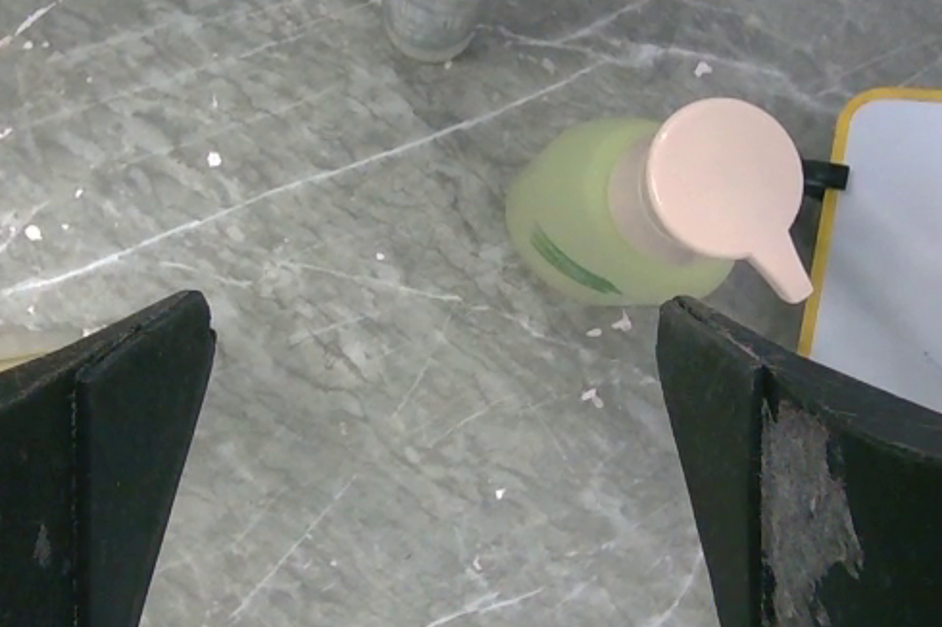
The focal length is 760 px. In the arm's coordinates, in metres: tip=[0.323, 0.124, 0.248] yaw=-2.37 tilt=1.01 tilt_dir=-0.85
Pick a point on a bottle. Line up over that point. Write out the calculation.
Bottle: pixel (633, 210)
Spot straight below the gripper: (414, 307)
Gap right in the image ≈ 0.065 m
Gap up in the image ≈ 0.031 m
Image right, in the arm's axes = (cos(yaw), sin(yaw)) = (cos(-2.37), sin(-2.37)) = (-0.717, -0.697)
Image up, in the arm's axes = (-sin(yaw), cos(yaw)) = (0.697, -0.717)
Move = gap right · image right + gap up · image up = 0.065 · (-0.717, -0.697) + 0.031 · (0.697, -0.717) = (-0.025, -0.068) m
Goal = tip + move = (0.323, 0.124) + (-0.025, -0.068) = (0.298, 0.056) m
Length of the move = √((-0.025)² + (-0.068)²) = 0.072 m
Lined up to begin with (within 0.02 m)? 0.072 ≥ 0.02, so no
